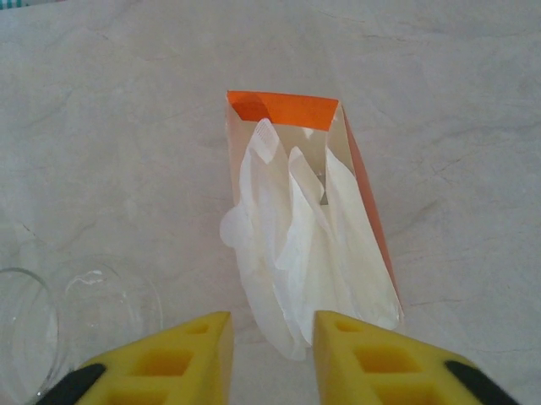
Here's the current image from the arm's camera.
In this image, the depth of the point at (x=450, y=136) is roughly 25.5 cm.
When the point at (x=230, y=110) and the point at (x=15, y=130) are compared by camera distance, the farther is the point at (x=15, y=130).
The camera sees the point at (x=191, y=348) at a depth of 7.0 cm.
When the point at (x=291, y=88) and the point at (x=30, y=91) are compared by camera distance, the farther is the point at (x=30, y=91).
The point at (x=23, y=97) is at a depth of 33.8 cm.
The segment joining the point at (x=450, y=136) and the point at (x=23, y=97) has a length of 40.5 cm.
